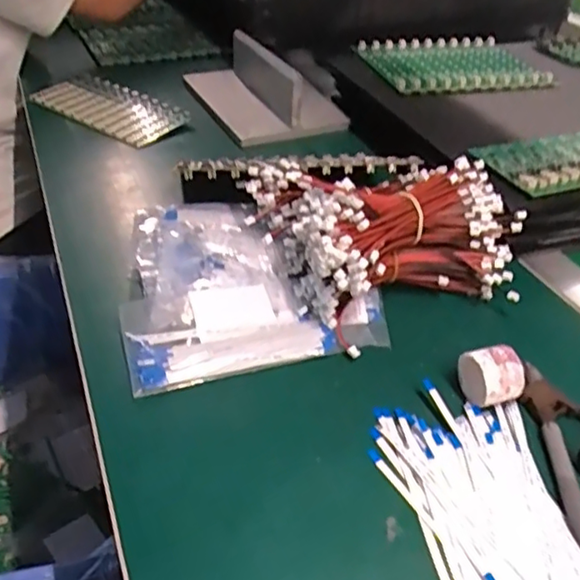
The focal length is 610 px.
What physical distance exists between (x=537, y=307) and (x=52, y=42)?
621mm

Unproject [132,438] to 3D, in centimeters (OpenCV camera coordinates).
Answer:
(-9.0, 8.5, 35.3)

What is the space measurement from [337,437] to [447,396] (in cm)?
7.6

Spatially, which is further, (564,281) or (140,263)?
(564,281)

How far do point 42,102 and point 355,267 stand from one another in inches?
18.15

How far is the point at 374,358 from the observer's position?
404mm

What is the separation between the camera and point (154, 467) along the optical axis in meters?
0.342

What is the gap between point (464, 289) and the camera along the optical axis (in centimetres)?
45.3

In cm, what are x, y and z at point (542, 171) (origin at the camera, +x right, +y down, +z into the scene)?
(20.2, -9.5, 49.1)

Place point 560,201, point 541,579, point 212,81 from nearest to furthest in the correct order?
point 541,579
point 560,201
point 212,81

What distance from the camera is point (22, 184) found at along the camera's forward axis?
75.7cm

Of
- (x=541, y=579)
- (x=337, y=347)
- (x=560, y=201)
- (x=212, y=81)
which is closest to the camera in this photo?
(x=541, y=579)

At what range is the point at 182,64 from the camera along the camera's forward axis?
851 millimetres

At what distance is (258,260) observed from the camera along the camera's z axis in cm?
45.2

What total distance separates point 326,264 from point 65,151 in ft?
1.198

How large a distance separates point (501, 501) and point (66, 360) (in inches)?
22.49

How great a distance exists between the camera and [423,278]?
17.57 inches

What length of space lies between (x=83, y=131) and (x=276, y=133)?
7.93 inches

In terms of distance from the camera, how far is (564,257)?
0.514 metres

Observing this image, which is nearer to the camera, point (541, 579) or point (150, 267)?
point (541, 579)

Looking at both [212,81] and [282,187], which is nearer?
[282,187]

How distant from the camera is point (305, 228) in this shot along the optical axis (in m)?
0.406

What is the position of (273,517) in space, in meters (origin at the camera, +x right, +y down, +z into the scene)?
(-0.009, 0.119, 0.322)
